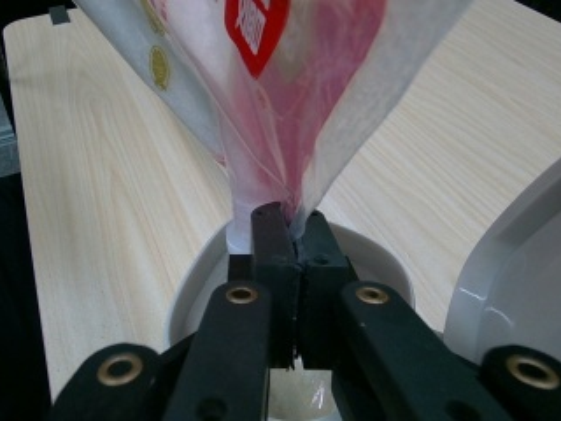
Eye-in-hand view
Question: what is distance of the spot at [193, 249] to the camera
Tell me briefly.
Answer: 25.4 cm or so.

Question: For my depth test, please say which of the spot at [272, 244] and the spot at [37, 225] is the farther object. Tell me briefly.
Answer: The spot at [37, 225] is further.

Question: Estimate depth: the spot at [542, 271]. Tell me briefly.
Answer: I'd say 10.9 cm.

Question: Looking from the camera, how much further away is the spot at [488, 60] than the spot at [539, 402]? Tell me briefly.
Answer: That's about 36.1 cm.

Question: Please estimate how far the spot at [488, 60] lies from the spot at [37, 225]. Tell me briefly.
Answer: 45.3 cm

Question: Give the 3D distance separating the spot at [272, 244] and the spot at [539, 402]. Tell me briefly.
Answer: About 5.3 cm, straight-line.

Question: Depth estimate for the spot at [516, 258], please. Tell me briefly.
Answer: 11.3 cm, roughly.

